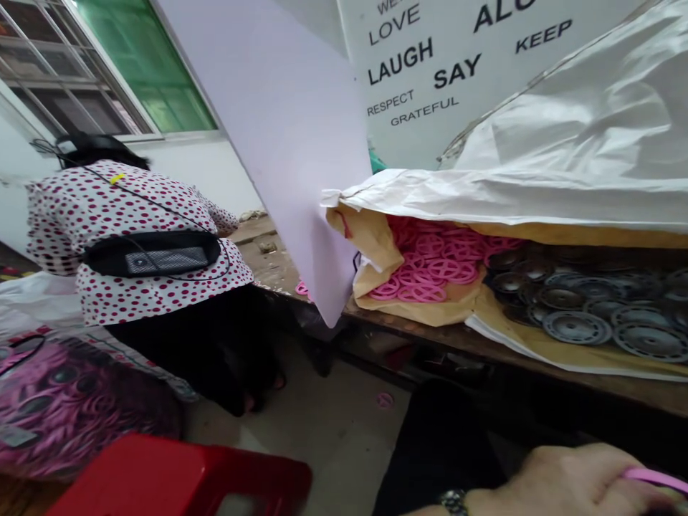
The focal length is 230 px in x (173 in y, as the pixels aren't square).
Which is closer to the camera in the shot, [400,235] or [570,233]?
[570,233]

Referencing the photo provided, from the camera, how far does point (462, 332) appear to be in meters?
0.39

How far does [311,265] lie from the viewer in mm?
366

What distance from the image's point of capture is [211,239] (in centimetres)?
62.1

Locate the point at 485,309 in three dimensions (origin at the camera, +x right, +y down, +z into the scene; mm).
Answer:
(214, 105, 360)

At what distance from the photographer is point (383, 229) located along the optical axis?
44.2 cm

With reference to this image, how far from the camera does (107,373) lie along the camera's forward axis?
30.02 inches

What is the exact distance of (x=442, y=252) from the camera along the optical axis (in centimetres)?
58.4

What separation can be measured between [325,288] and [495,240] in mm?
461

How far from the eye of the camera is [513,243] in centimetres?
55.7

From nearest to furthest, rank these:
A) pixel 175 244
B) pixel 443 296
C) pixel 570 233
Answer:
pixel 570 233
pixel 443 296
pixel 175 244

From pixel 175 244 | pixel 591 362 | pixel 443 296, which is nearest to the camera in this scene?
pixel 591 362

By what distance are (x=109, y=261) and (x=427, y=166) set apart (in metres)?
1.56

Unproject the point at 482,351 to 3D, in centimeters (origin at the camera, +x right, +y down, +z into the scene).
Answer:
(20.3, 18.2, 34.7)

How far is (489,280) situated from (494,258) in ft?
0.29

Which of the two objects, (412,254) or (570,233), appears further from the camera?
(412,254)

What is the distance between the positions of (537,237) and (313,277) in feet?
1.16

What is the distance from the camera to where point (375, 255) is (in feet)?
1.42

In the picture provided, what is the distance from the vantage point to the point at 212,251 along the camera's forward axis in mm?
596

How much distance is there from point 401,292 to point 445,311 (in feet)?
0.38

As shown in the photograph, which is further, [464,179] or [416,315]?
[416,315]

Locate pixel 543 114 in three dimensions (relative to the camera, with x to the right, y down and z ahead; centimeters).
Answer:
(52.0, -49.8, 64.4)

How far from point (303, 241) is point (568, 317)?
16.41 inches
